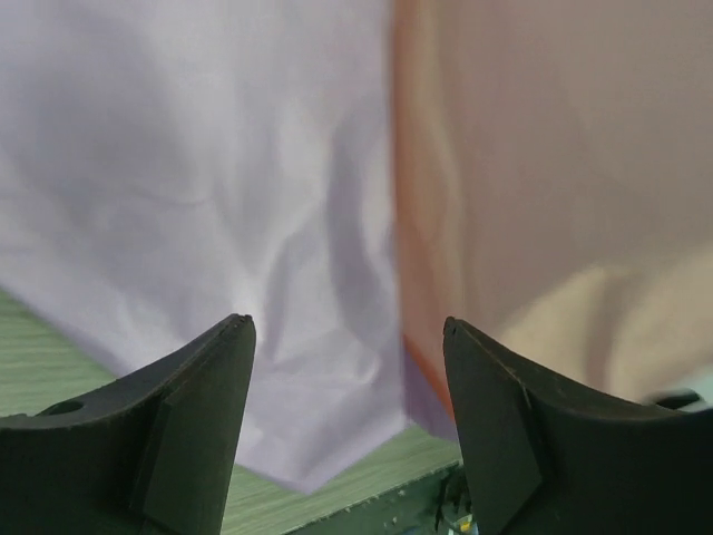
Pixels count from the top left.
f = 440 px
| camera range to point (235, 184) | 0.25 meters |
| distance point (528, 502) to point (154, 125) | 0.22 meters |
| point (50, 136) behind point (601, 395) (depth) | 0.10 meters |
